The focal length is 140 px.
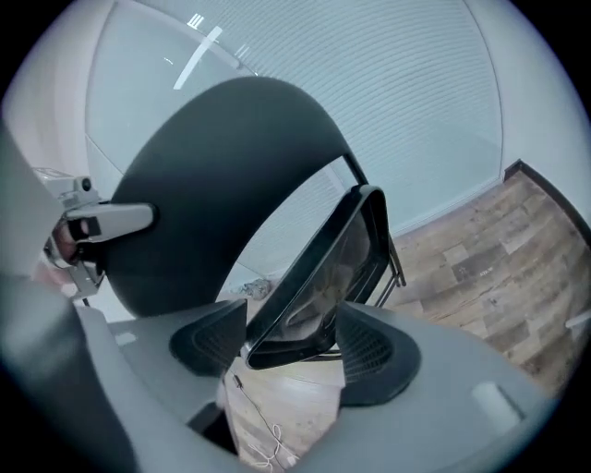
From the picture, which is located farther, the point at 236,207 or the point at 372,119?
the point at 372,119

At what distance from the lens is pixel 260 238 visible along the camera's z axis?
1.02 m

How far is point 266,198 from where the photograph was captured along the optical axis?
0.622 feet

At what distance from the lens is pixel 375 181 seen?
620 millimetres

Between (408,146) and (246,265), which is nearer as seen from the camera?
(408,146)

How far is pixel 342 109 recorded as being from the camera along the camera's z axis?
422 millimetres

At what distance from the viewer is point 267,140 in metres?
0.17

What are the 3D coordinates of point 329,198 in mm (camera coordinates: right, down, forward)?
(183, -193, 726)

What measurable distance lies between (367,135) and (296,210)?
522mm

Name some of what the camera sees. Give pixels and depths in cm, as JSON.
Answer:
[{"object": "backrest", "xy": [222, 175], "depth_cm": 15.2}]

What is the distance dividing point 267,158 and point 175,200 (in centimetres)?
12.6

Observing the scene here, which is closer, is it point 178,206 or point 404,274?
point 178,206

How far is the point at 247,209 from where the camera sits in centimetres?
18.0

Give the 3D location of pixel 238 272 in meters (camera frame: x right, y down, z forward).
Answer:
(-0.602, 0.407, 1.404)

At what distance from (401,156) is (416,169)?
0.386ft

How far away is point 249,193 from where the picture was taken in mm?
176

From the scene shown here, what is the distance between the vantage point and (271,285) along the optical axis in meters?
1.35

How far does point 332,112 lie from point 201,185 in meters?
0.57
